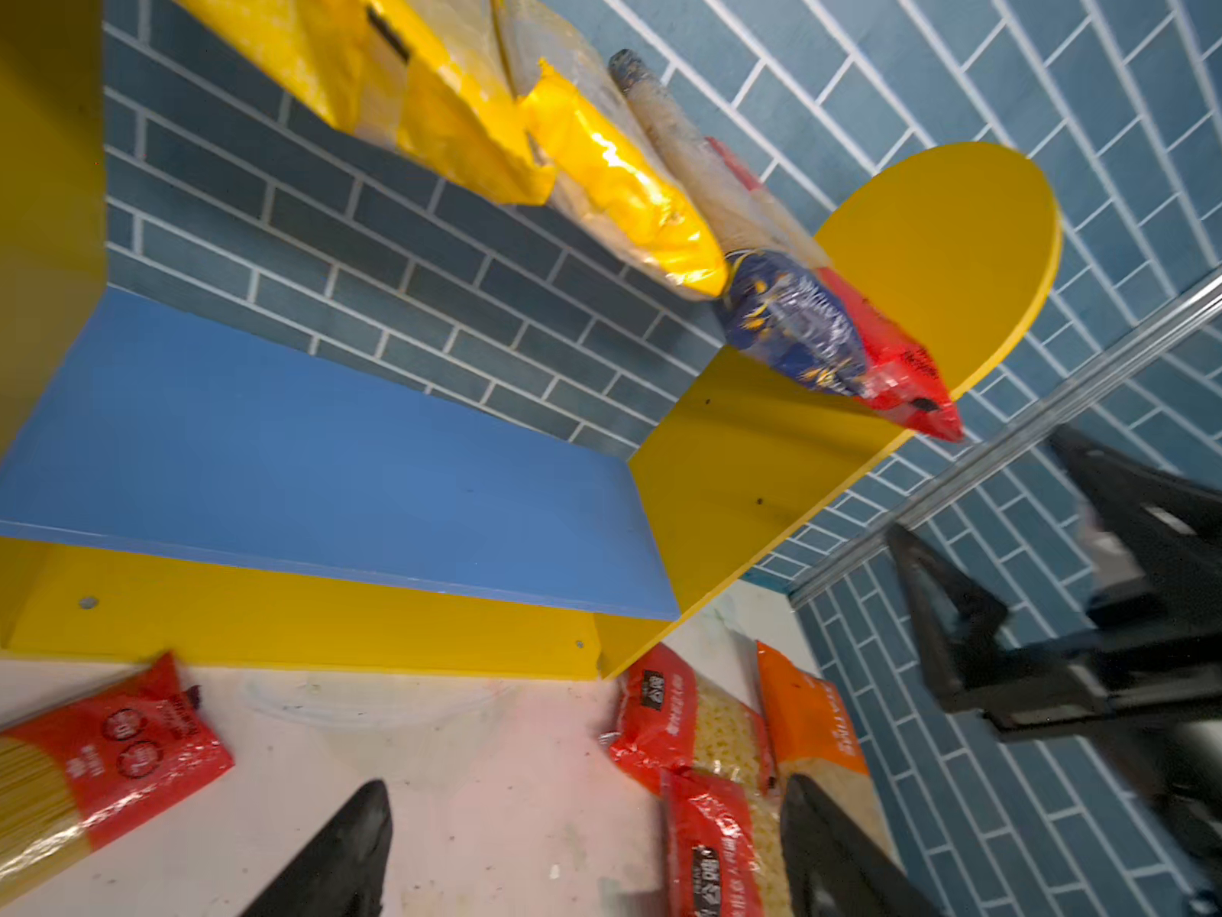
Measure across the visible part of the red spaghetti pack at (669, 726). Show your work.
True size ≈ 17.6 cm
Opposite edges: (623, 692), (753, 788)
Size in the image = √((753 - 623)² + (788 - 692)²) = 162 px
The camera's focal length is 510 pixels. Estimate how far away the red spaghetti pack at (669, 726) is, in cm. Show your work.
Depth = focal length × true size / size in the image = 510 × 17.6 / 162 = 55.4 cm
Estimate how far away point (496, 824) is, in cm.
44.2
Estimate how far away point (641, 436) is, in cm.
69.3
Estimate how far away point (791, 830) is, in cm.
8.5
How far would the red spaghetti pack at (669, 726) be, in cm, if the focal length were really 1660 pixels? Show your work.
Depth = focal length × true size / size in the image = 1660 × 17.6 / 162 = 180.3 cm
